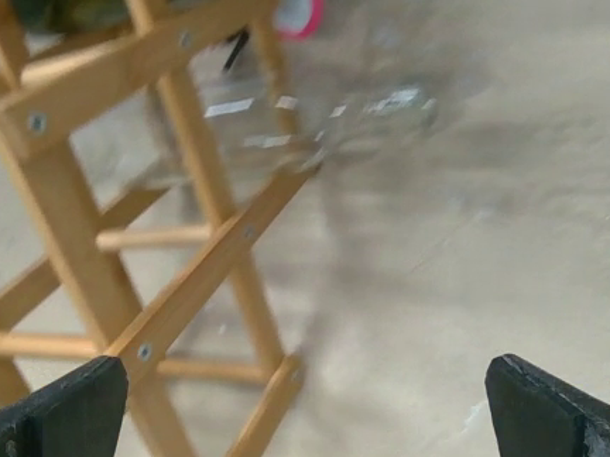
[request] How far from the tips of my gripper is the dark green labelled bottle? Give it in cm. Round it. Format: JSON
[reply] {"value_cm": 29}
